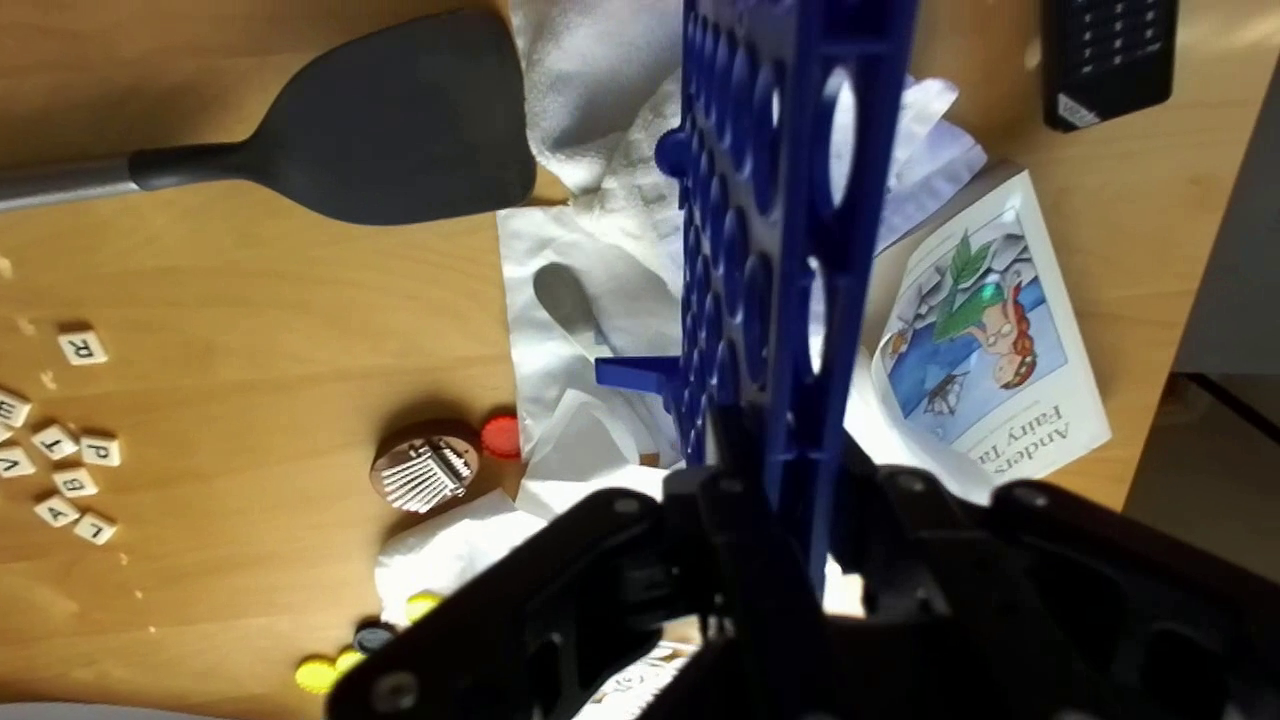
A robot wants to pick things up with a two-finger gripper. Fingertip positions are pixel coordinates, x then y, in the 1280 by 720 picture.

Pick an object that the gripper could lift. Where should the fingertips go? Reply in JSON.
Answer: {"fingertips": [[370, 490], [488, 429]]}

